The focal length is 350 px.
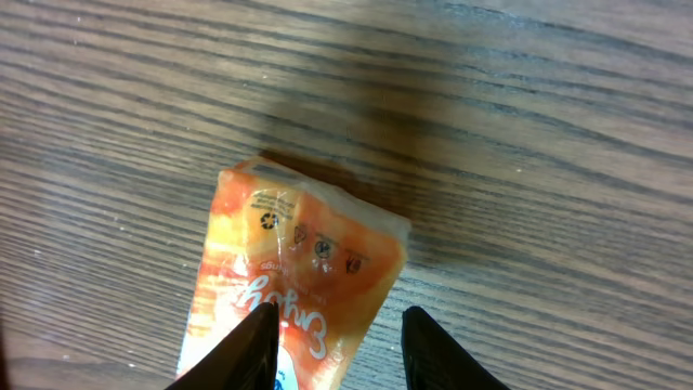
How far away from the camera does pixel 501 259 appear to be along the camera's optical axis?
0.107 metres

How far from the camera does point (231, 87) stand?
0.106m

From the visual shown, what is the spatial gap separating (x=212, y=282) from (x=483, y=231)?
0.264ft

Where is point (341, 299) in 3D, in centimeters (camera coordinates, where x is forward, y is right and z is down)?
(8.9, 0.0, 2.7)

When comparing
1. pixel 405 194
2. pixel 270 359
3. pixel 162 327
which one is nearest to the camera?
pixel 270 359

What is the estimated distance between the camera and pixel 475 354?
0.118m

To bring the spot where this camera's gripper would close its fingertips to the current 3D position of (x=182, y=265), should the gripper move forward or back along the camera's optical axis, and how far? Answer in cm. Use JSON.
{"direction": "forward", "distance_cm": 3.4}

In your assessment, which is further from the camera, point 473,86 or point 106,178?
point 106,178

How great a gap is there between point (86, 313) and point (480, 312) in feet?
0.507

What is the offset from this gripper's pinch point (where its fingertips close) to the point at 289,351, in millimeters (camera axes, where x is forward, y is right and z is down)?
(-1, -14, 8)

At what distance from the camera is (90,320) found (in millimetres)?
145

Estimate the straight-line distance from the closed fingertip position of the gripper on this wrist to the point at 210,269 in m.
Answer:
0.040

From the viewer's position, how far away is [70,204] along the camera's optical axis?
129mm

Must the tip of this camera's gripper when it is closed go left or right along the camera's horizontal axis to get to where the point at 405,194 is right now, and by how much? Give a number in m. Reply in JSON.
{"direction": "right", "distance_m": 0.019}

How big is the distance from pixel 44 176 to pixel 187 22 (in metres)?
0.081

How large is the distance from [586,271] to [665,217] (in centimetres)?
2.4

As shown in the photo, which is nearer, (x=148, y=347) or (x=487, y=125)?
(x=487, y=125)

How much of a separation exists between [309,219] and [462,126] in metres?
0.050

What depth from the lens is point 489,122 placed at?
9.6 cm

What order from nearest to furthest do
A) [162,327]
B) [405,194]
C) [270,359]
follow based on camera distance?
[270,359], [405,194], [162,327]

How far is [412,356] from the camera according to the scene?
8.3 centimetres

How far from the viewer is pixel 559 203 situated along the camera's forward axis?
99 millimetres

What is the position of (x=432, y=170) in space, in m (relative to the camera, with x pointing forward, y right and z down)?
(0.103, 0.026, -0.007)

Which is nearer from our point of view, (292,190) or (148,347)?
(292,190)

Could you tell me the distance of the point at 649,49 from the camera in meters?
0.085

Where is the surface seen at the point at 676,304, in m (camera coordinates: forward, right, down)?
(0.101, 0.097, 0.032)

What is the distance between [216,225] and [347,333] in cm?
4.5
